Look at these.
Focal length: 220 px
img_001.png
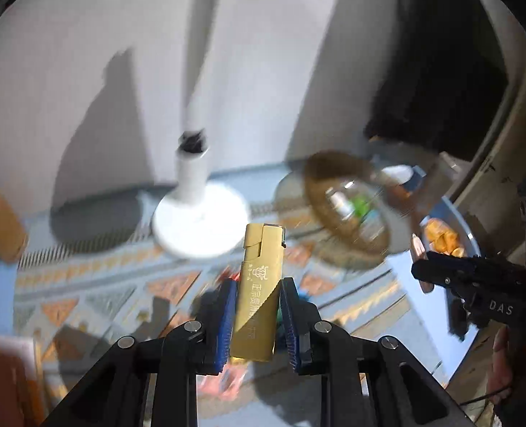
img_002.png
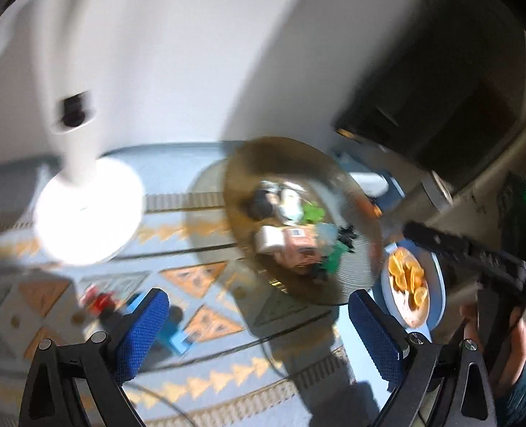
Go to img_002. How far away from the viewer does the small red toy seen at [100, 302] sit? Approx. 166 mm.
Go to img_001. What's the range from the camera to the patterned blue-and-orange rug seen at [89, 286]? Approx. 240 mm.
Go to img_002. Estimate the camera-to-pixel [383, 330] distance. Approx. 70 mm.
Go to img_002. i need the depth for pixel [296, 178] Approx. 399 mm.
